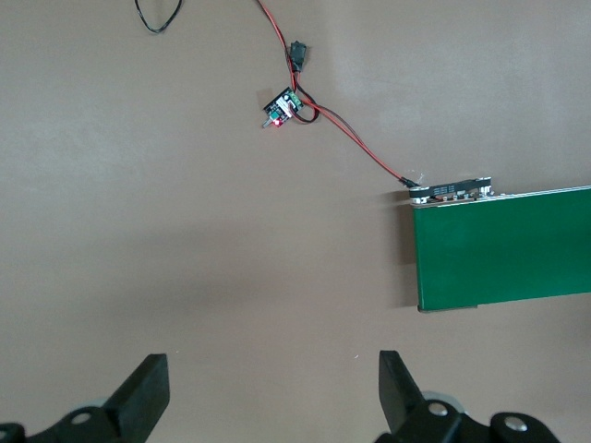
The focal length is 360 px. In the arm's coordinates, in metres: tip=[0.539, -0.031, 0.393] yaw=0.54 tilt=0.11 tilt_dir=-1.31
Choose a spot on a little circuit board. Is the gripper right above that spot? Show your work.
Little circuit board: pixel (283, 107)
Spot straight below the gripper: (300, 215)
Error right in the image ≈ -0.020 m
Error up in the image ≈ 0.159 m
Image right, in the arm's axes = (cos(yaw), sin(yaw)) = (cos(0.54), sin(0.54)) = (0.858, 0.514)
Image up, in the arm's axes = (-sin(yaw), cos(yaw)) = (-0.514, 0.858)
Move = error right × image right + error up × image up = -0.020 × (0.858, 0.514) + 0.159 × (-0.514, 0.858) = (-0.099, 0.126) m
Goal = tip + move = (0.539, -0.031) + (-0.099, 0.126) = (0.440, 0.095) m
Length of the move = √((-0.099)² + 0.126²) = 0.160 m
Lined up (within 0.02 m)? 0.160 ≥ 0.02, so no
